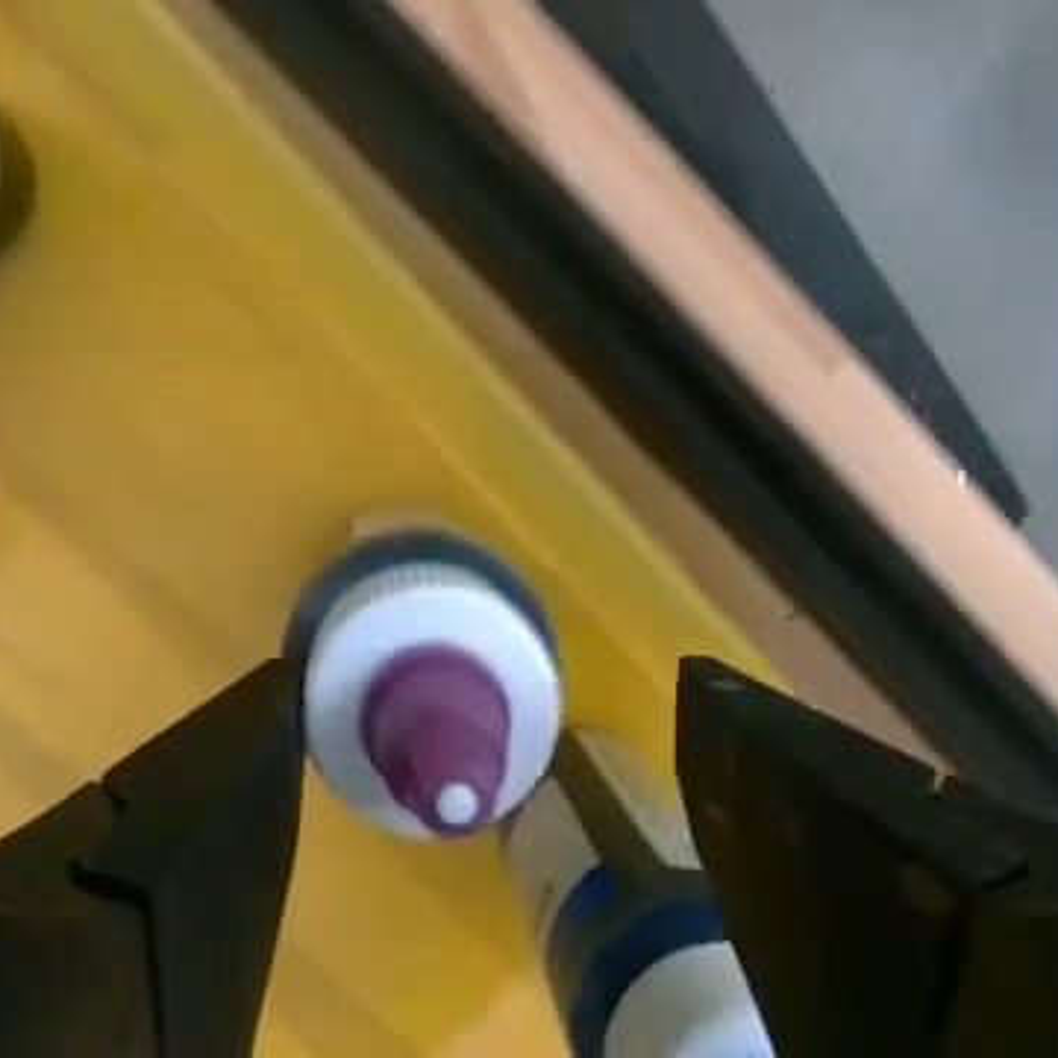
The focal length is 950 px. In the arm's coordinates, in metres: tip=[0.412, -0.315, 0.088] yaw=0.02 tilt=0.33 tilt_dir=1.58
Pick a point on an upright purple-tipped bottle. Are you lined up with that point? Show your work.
Upright purple-tipped bottle: at (430, 700)
Going straight down, the gripper lands at: (493, 694)
Gap right in the picture ≈ -0.008 m
Gap up in the picture ≈ 0.002 m
Picture right, in the arm's axes = (cos(yaw), sin(yaw)) = (cos(0.02), sin(0.02)) = (1.000, 0.020)
Picture up, in the arm's axes = (-sin(yaw), cos(yaw)) = (-0.020, 1.000)
Move = gap right × picture right + gap up × picture up = -0.008 × (1.000, 0.020) + 0.002 × (-0.020, 1.000) = (-0.008, 0.002) m
Target = tip + move = (0.412, -0.315) + (-0.008, 0.002) = (0.404, -0.313) m
Length of the move = √((-0.008)² + 0.002²) = 0.008 m
Lined up (within 0.02 m)? 0.008 < 0.02, so yes
